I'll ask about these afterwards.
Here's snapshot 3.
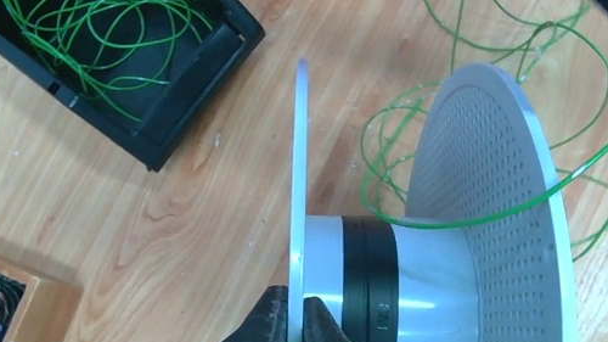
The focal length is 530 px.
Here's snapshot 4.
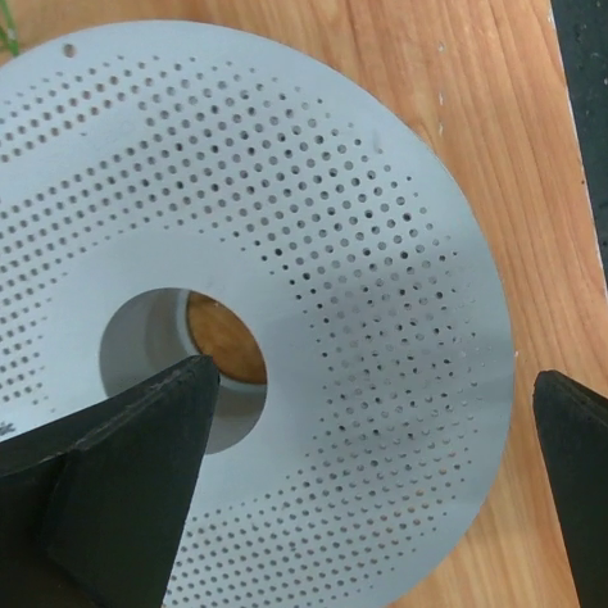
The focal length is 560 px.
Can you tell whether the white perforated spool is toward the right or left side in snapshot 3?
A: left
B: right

B

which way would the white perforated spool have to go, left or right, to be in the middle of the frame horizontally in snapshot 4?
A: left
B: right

B

